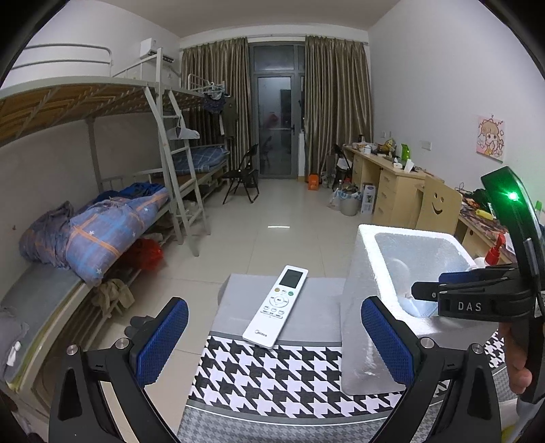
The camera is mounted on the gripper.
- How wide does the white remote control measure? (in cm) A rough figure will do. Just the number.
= 5
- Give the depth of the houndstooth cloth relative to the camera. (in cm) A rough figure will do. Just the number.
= 24
